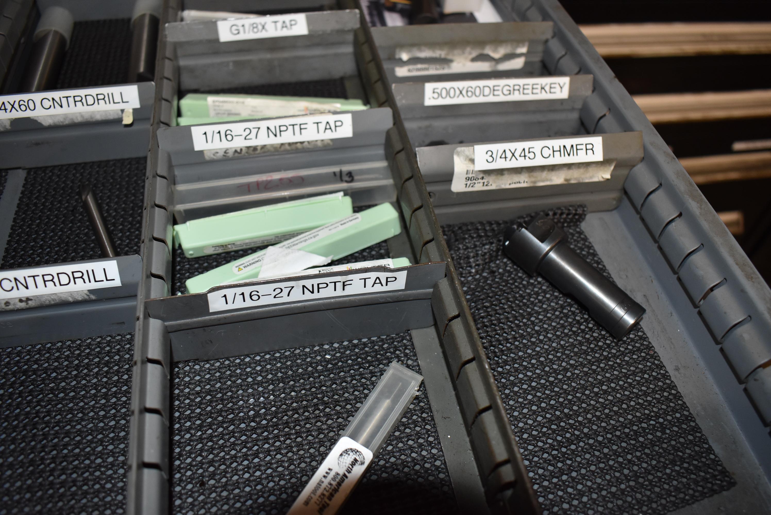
> Can you tell how far the point at (531, 411) is from the camera?
(A) 15.6 cm
(B) 30.7 cm
B
> I need to know which of the point at (16, 224) and the point at (637, 439) is farther from the camera.
(A) the point at (637, 439)
(B) the point at (16, 224)
B
> Give me the depth of the plastic tool tube with label seen at (311, 243).
(A) 48.2 cm
(B) 34.2 cm
B
> Give the depth of the point at (296, 242) relative to the camera.
(A) 34.4 cm
(B) 59.3 cm
A
> Distance from the plastic tool tube with label seen at (311, 243) to the point at (296, 242)?
0.9 cm
